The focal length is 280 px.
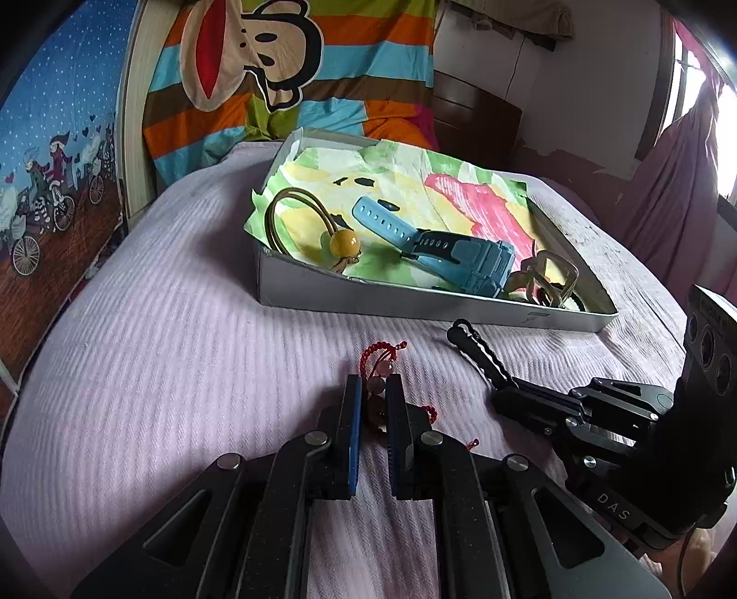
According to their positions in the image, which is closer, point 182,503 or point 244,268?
point 182,503

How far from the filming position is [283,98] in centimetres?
88.6

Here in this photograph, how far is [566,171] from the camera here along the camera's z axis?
3.523 feet

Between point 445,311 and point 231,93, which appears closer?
point 445,311

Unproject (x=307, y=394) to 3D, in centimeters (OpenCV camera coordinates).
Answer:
(-2.5, 3.4, 10.9)

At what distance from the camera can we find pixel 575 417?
10.1 centimetres

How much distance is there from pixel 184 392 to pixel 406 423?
7.7cm

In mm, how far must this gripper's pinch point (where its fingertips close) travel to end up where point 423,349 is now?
35

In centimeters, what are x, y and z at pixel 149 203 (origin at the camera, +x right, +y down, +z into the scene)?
(-98.0, -47.6, 90.5)

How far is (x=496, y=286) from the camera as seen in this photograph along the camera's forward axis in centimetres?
15.1

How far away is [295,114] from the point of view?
0.886 metres

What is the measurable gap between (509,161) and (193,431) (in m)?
1.932

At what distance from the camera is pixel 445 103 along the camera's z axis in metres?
1.195

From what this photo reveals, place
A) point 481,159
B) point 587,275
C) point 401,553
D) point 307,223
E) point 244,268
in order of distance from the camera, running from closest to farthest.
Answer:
1. point 401,553
2. point 244,268
3. point 307,223
4. point 587,275
5. point 481,159

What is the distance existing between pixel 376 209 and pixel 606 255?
1.369 ft

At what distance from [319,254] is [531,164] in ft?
5.637

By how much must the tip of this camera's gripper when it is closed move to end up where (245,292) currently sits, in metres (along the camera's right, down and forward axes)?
(-0.064, -0.044, 0.005)

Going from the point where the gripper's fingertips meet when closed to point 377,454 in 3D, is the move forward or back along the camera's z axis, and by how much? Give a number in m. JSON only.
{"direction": "back", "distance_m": 0.031}

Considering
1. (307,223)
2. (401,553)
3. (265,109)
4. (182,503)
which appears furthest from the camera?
(265,109)

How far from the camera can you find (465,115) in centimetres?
125.1

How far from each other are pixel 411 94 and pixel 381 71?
0.605ft

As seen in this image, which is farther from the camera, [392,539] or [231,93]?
[231,93]

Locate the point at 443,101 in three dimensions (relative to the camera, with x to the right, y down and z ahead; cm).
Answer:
(39.6, -113.3, 118.6)

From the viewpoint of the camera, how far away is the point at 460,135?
1325mm

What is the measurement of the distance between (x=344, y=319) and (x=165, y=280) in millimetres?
96

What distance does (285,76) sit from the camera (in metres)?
0.859

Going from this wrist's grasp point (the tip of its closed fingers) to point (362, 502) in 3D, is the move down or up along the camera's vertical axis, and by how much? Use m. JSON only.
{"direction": "down", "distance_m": 0.033}
